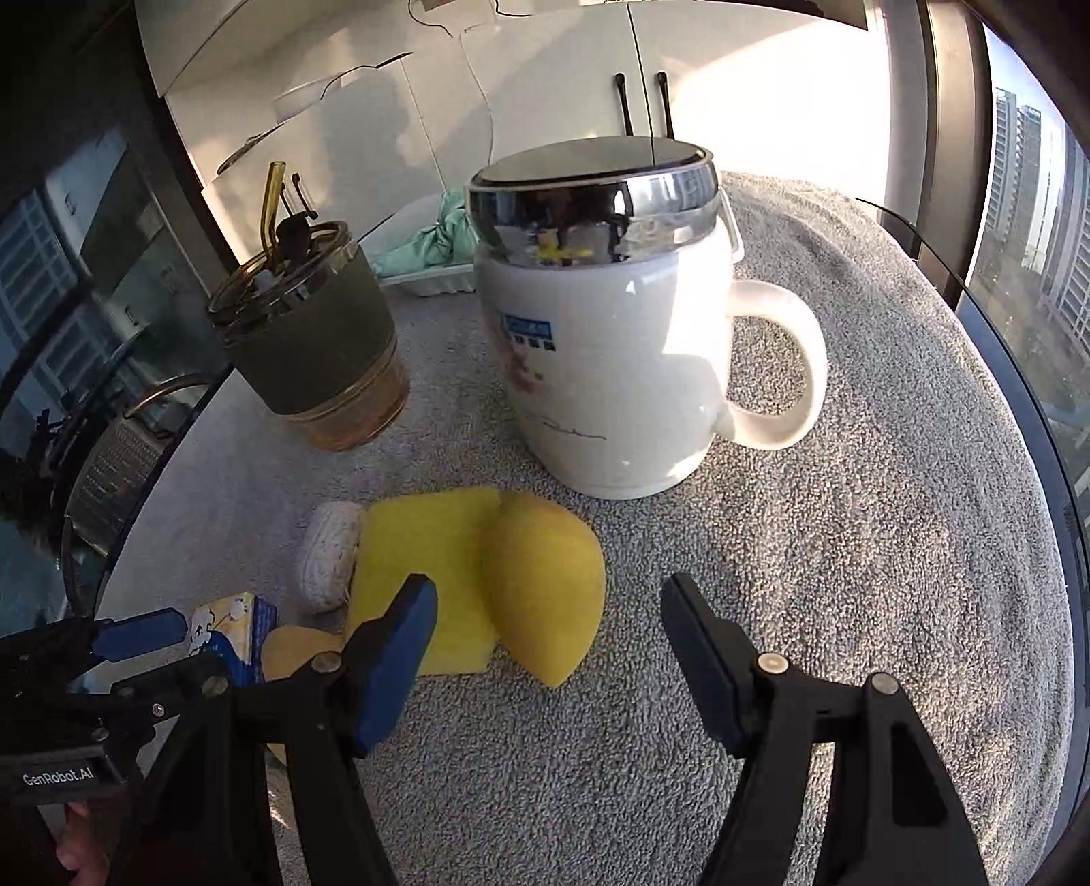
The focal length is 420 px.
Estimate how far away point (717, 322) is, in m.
0.11
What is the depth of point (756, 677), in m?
0.07
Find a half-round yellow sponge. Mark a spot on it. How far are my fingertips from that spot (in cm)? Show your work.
Where the fingertips would meet: pixel (550, 588), depth ≈ 12.9 cm
Half-round yellow sponge: pixel (545, 586), depth ≈ 11.7 cm
Forward = object depth − fingertip depth = 11.7 − 12.9 = -1.2 cm
Right of the fingertips ≈ -0.1 cm
Down from the fingertips ≈ -0.4 cm
Straight-line distance = √(forward² + right² + down²) = √((-1.2)² + (-0.1)² + (-0.4)²) = 1.3 cm
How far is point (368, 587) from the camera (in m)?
0.14
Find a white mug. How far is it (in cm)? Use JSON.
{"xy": [613, 368], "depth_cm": 11.2}
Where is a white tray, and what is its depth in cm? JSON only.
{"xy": [429, 283], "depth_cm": 29.0}
